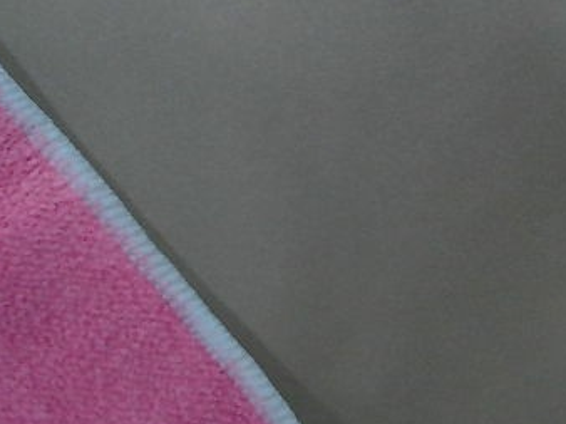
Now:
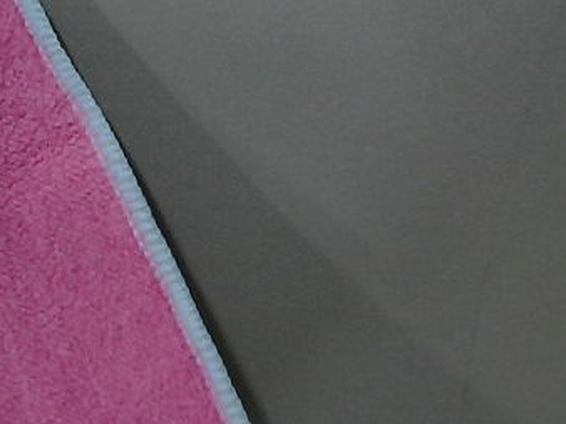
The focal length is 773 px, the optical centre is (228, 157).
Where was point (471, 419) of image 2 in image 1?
out of view
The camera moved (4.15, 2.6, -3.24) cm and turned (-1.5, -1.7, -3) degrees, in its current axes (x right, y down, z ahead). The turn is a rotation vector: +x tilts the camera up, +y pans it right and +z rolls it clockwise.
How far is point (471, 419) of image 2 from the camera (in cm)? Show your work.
In image 1: out of view, so can't triangulate
Depth by eye ≈ 18.8 cm
